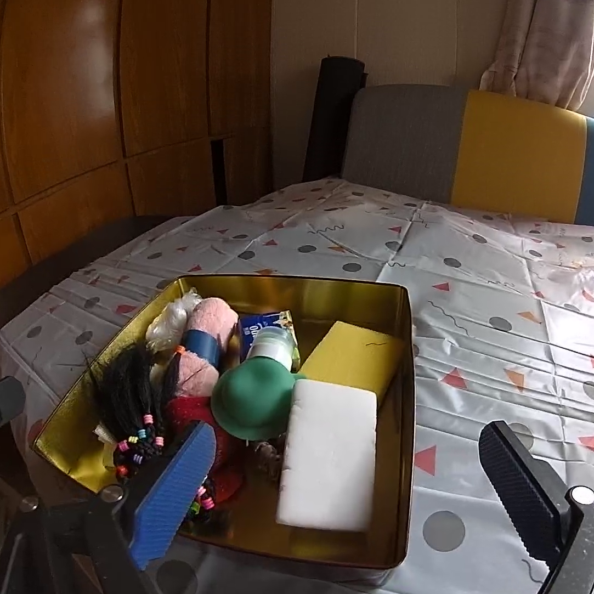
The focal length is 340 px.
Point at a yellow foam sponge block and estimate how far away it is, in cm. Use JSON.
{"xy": [359, 357], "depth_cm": 28.3}
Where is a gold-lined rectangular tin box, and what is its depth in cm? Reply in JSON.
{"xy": [316, 303], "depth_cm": 37.3}
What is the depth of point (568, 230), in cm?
70.1
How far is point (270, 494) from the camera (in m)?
0.214
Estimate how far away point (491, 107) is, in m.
0.771
